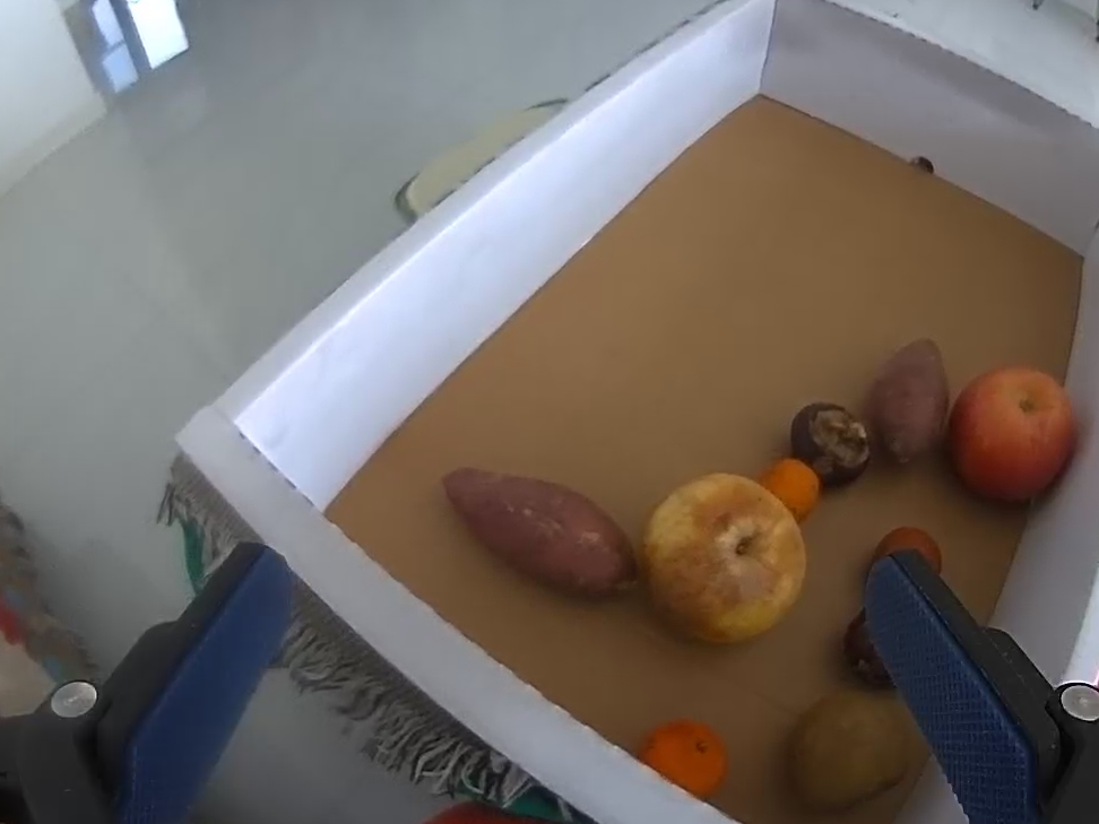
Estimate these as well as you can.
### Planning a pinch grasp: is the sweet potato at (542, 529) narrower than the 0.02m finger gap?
No.

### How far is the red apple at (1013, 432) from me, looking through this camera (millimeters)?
274mm.

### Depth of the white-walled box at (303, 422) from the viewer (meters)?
0.266m.

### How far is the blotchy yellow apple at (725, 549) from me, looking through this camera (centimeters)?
24.5cm.

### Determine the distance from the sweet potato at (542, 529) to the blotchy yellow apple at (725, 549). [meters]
0.072m.

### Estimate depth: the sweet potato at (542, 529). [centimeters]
26.8cm.

